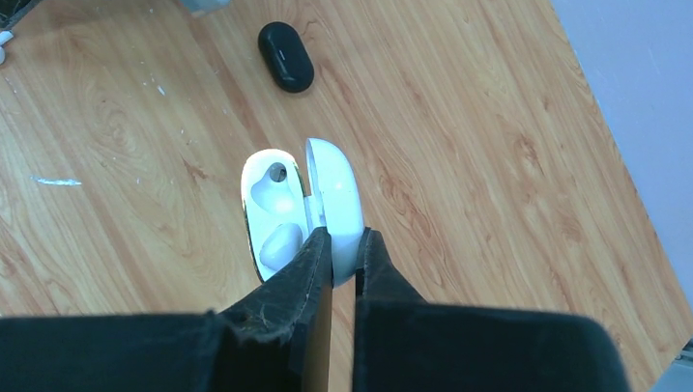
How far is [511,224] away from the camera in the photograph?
1.562 feet

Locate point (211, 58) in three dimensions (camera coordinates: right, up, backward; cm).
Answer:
(-12.0, 12.3, -37.0)

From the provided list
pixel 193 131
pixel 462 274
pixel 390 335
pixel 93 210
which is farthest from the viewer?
pixel 462 274

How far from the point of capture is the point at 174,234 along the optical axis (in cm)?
34.6

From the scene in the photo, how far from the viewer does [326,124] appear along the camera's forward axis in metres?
0.404

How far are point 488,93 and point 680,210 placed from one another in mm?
307

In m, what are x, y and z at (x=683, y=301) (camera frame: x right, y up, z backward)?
(0.483, -0.152, -0.577)

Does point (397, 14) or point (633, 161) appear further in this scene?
point (633, 161)

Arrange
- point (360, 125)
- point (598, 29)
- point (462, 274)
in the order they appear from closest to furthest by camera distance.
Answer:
point (360, 125)
point (462, 274)
point (598, 29)

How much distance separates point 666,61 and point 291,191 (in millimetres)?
519

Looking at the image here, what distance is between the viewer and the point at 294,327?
0.212 feet

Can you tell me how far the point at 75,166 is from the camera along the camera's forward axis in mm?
324

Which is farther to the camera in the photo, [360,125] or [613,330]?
[613,330]

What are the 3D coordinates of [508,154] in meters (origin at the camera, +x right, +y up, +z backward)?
(0.192, 0.049, -0.485)

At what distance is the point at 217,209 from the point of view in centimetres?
36.0

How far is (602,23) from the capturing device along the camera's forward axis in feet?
1.633

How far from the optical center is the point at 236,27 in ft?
1.249

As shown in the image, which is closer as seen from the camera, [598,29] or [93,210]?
[93,210]

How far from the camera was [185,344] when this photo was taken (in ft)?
0.108

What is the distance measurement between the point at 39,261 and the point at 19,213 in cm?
3.7

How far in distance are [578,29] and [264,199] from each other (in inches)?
21.49

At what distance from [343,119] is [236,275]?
17.9 centimetres

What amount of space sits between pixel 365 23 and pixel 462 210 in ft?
0.737
